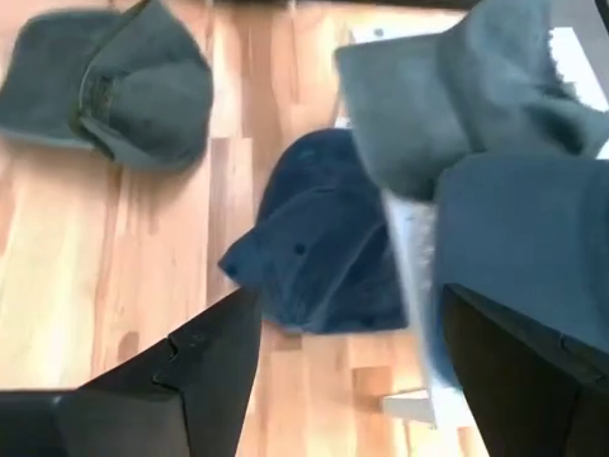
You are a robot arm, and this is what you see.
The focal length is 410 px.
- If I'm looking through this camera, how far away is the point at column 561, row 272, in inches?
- Approximately 8.0in.
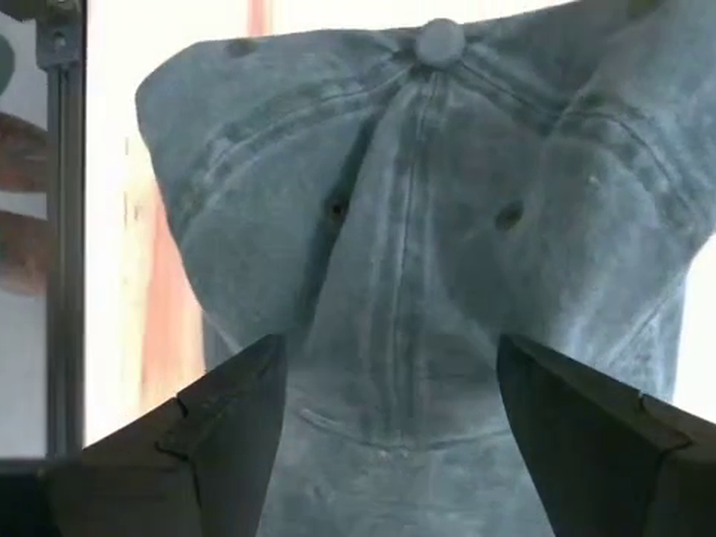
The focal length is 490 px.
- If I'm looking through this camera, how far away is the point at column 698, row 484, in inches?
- Approximately 2.1in.
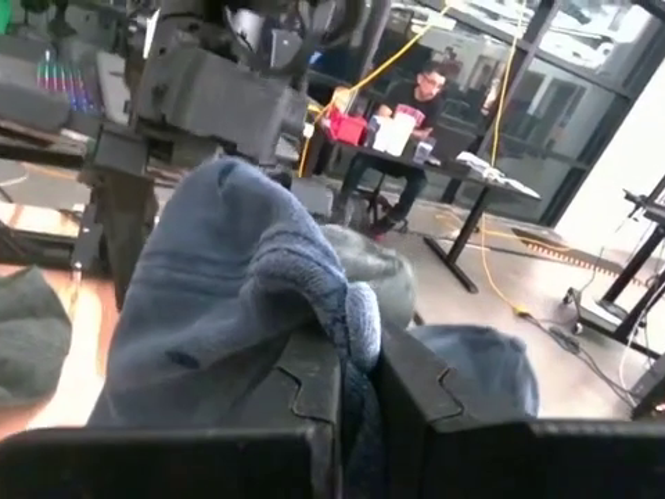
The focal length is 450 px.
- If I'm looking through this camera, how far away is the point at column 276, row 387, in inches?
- Approximately 2.6in.
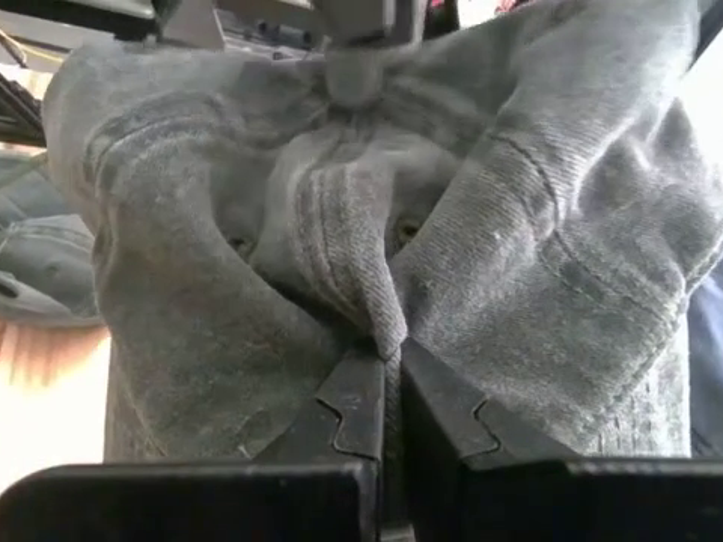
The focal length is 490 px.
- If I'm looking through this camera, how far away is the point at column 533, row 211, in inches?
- Approximately 4.3in.
